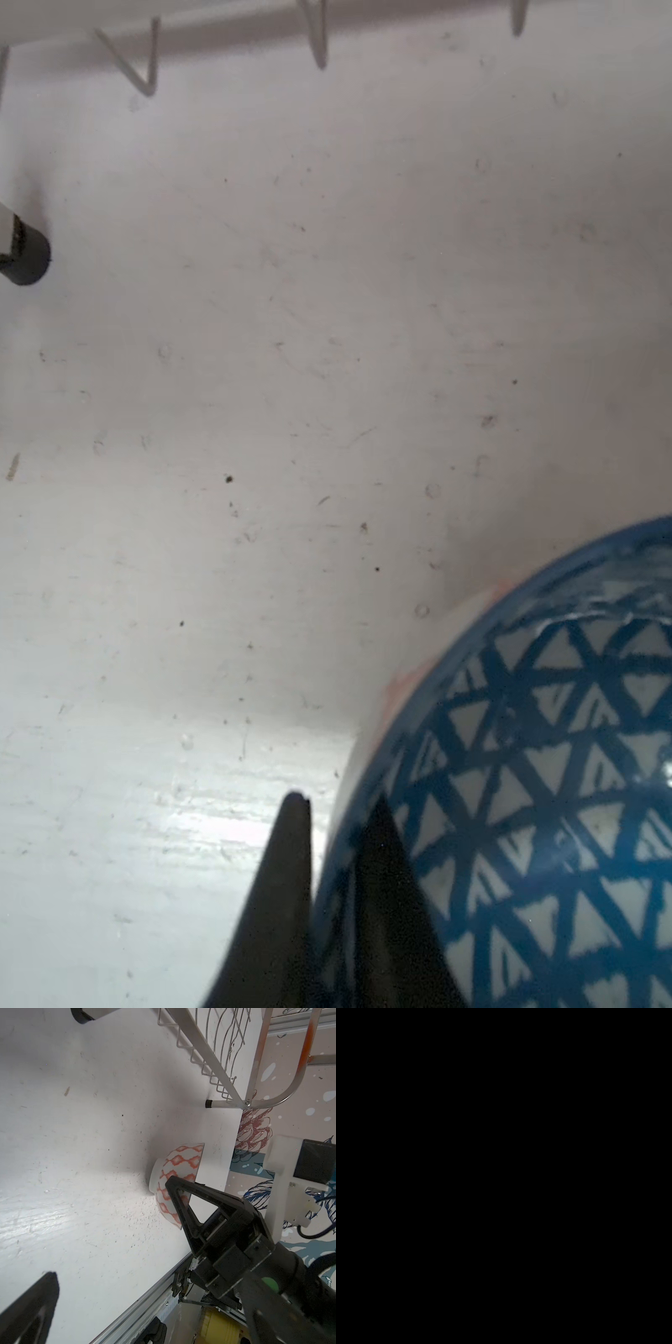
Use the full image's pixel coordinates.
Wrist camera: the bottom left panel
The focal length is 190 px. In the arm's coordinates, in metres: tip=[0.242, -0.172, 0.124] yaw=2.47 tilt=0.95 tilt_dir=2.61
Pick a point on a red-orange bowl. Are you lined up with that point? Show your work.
Red-orange bowl: pixel (183, 1159)
Spot straight below the gripper: (34, 1209)
Gap right in the image: about 0.147 m
Gap up in the image: about 0.015 m
Image right, in the arm's axes = (cos(yaw), sin(yaw)) = (cos(2.47), sin(2.47)) = (-0.783, 0.622)
Image up, in the arm's axes = (-sin(yaw), cos(yaw)) = (-0.622, -0.783)
Move = gap right * image right + gap up * image up = 0.147 * (-0.783, 0.622) + 0.015 * (-0.622, -0.783) = (-0.124, 0.080) m
New position = tip + move = (0.242, -0.172) + (-0.124, 0.080) = (0.118, -0.092) m
Distance to move = sqrt((-0.124)^2 + 0.080^2) = 0.148 m
Lined up (within 0.02 m)? 0.148 >= 0.02, so no
